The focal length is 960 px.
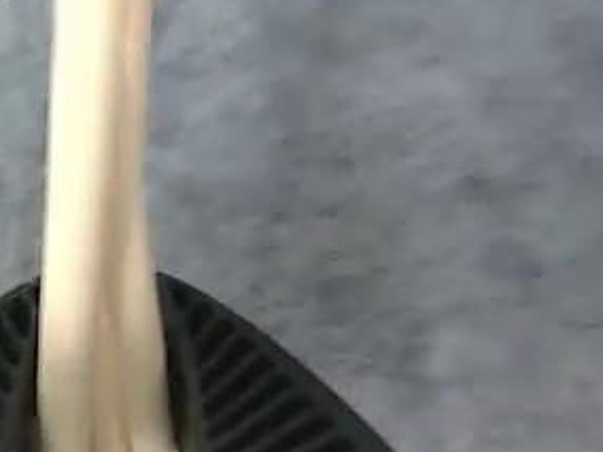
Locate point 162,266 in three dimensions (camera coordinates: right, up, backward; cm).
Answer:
(-2.3, -0.7, -15.9)

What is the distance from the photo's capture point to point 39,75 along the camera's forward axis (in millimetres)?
149

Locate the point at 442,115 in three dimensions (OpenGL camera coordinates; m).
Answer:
(0.023, 0.018, -0.161)

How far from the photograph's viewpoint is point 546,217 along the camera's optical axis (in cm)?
16.8

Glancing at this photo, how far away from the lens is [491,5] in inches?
6.21

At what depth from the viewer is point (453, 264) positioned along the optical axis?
6.58 inches

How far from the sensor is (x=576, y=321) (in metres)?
0.173

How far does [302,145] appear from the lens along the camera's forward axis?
15.8 centimetres

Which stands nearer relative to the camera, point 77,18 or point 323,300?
point 77,18

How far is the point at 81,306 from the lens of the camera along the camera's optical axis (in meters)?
0.116

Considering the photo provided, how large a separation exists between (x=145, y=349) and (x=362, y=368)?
5.6 centimetres

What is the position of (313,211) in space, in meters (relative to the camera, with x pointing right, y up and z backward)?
(0.002, 0.002, -0.161)

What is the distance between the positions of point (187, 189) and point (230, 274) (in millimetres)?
16

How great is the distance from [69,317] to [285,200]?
54 mm

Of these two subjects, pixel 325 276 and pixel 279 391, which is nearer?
pixel 279 391

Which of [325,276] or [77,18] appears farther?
[325,276]

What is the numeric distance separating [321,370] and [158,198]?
0.133ft

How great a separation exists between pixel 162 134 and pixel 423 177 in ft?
0.143

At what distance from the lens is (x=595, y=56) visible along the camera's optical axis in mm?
162

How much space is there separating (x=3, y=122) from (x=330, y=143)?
0.053 meters

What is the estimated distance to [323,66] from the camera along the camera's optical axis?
15.6 centimetres
